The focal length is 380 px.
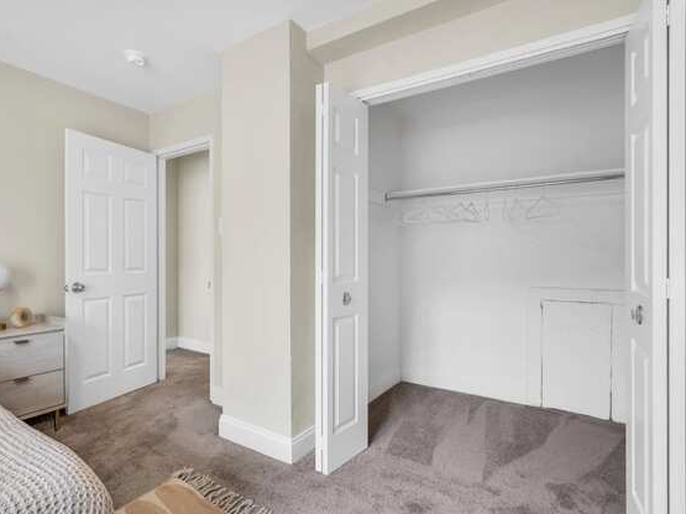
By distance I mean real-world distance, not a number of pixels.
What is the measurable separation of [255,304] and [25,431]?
4.14ft

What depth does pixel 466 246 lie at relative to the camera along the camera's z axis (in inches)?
128

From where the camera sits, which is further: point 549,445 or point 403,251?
point 403,251

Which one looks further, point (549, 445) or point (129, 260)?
point (129, 260)

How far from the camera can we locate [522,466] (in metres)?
2.15

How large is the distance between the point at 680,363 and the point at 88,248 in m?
3.34

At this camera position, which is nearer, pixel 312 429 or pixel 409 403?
pixel 312 429

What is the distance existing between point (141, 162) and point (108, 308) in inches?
49.2

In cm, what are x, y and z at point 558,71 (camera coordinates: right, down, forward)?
(151, -131, 279)

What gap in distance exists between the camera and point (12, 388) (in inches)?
86.1

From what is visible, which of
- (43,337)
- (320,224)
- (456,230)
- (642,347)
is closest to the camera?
(642,347)

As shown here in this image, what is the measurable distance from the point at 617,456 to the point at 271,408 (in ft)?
6.52

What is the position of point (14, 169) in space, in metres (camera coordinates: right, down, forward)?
(-2.30, -0.61, 2.52)

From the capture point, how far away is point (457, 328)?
3299 mm

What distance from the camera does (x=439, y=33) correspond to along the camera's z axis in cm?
201

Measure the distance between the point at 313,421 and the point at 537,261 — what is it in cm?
203

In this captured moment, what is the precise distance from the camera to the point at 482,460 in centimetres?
221

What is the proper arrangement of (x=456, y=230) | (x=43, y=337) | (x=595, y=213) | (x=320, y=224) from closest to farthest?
(x=320, y=224) < (x=43, y=337) < (x=595, y=213) < (x=456, y=230)

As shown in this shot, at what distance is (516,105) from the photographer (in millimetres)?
3056

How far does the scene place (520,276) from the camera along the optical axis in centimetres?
306

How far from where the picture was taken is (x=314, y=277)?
2310 millimetres

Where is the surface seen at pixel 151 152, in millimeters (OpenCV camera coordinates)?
(-1758, -955, 3385)

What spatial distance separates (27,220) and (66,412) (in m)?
1.39
